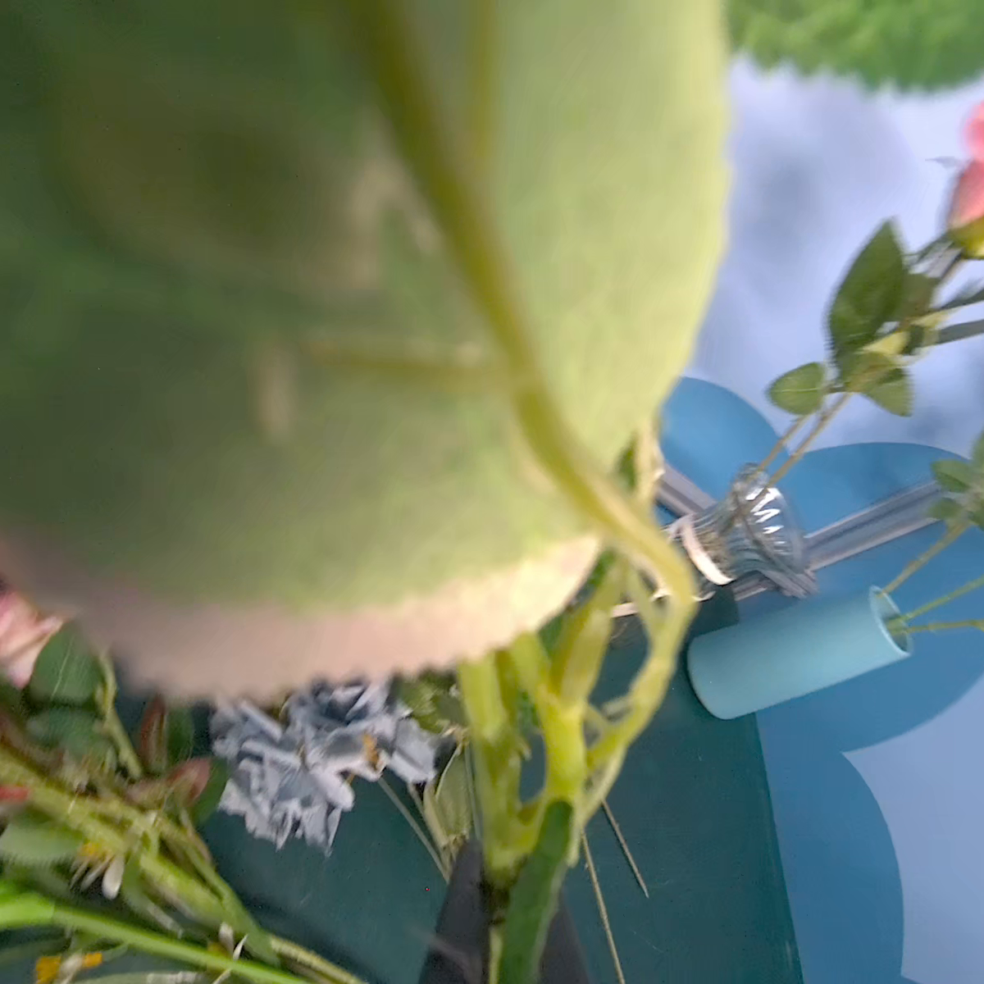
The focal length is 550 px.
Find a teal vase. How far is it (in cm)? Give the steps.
Location: (817, 644)
Endpoints: (692, 686), (891, 618)
Apparent size = √((891 - 692)² + (686 - 618)²) = 210 px
Physical size ≈ 20.8 cm
Depth = focal length · physical size / apparent size = 550 · 20.8 / 210 = 54.5 cm
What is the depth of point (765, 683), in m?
0.59
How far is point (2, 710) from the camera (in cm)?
24.0
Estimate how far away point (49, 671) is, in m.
0.26
